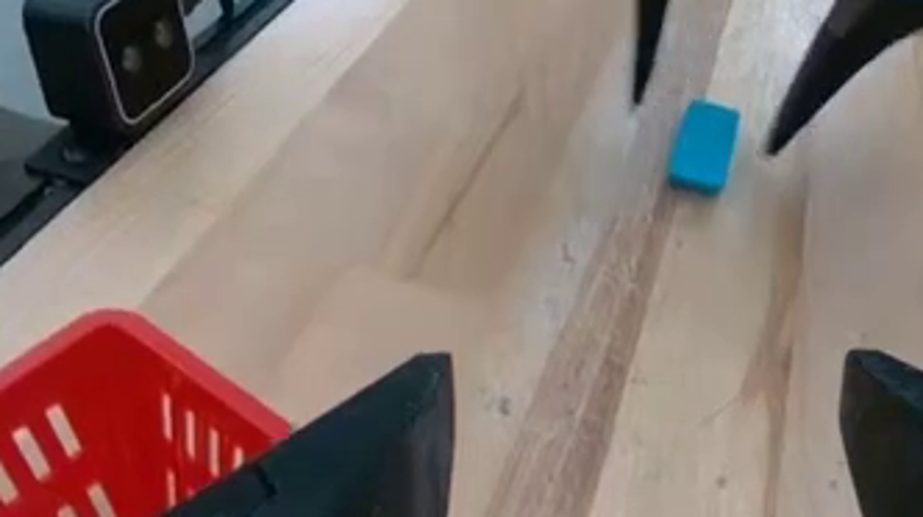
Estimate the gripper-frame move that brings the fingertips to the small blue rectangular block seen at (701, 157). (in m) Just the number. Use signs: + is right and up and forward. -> [0.043, -0.037, 0.232]
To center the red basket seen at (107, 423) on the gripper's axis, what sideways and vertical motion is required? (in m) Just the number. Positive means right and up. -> [-0.106, -0.048]
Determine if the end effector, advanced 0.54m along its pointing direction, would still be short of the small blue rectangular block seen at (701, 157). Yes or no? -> No.
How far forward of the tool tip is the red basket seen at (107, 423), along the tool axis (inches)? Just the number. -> 2.6
